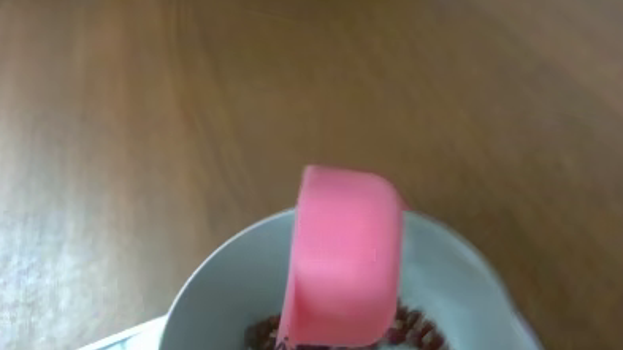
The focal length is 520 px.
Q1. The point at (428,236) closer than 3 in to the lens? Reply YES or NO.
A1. NO

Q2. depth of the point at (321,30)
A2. 19.1 in

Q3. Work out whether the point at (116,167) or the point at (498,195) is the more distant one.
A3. the point at (116,167)

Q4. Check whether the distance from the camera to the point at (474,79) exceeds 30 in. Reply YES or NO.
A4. NO

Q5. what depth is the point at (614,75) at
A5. 14.6 in

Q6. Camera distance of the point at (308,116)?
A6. 15.7 in

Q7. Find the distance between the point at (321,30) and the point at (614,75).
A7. 9.6 in

